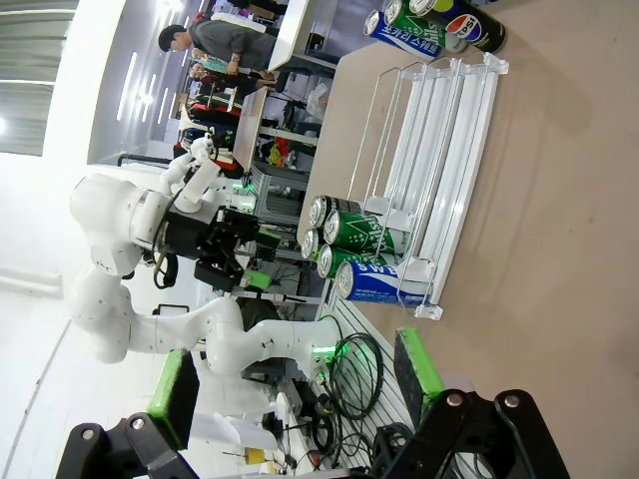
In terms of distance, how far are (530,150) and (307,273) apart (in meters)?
3.190

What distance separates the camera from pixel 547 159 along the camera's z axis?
0.352m

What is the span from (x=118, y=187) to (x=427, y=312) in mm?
487

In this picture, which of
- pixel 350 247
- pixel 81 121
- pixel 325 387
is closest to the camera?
pixel 350 247

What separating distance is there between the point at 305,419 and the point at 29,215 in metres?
4.073

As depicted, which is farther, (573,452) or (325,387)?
(325,387)

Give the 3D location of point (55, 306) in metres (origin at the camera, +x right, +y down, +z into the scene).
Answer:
(-3.199, 0.719, 3.532)

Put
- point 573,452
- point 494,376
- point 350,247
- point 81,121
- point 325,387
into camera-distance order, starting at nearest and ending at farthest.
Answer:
point 573,452
point 494,376
point 350,247
point 325,387
point 81,121

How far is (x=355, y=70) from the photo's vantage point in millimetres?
888

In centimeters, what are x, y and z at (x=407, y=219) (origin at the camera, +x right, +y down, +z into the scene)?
(14.2, -4.6, 57.5)

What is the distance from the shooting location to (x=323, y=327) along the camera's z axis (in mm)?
1077

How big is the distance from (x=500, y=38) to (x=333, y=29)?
413.4 cm

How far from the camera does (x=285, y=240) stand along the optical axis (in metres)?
3.007

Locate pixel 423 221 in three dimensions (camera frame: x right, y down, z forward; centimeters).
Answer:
(16.2, -4.1, 55.0)

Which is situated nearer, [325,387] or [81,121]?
[325,387]

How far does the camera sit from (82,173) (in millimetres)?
3438

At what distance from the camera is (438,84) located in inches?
21.61

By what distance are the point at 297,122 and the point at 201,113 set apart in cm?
104.3

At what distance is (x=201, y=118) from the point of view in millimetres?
3569

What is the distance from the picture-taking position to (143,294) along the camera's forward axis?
3596 mm

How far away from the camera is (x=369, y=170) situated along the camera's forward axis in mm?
750

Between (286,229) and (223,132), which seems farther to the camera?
(223,132)

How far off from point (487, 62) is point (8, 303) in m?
4.854
